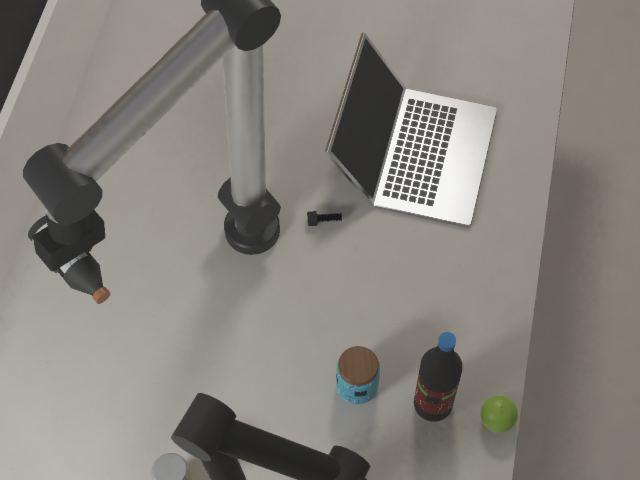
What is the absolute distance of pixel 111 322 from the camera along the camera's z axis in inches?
90.50

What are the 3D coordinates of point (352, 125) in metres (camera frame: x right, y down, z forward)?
(0.068, -0.238, 2.367)

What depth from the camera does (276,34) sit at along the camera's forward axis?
8.712 ft

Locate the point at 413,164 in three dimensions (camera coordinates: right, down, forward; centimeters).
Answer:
(20.2, -16.3, 246.4)

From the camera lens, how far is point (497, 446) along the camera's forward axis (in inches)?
85.34

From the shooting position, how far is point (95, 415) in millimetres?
2203

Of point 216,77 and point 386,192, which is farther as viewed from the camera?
point 216,77

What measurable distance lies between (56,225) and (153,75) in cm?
30.1

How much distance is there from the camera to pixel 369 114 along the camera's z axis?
7.956 ft

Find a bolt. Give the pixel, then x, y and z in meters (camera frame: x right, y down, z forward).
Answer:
[327,217], at (0.016, -0.047, 2.389)

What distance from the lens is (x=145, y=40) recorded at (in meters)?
2.649

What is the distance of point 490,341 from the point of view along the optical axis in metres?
2.273

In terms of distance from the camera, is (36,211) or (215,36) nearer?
(215,36)

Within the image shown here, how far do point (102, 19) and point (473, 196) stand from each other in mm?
970

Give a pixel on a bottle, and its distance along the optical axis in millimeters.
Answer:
(438, 380), 2023 millimeters

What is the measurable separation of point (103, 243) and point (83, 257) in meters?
0.379

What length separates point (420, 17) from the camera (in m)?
2.678

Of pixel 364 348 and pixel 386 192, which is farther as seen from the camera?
pixel 386 192

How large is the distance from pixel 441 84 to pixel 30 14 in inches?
39.74
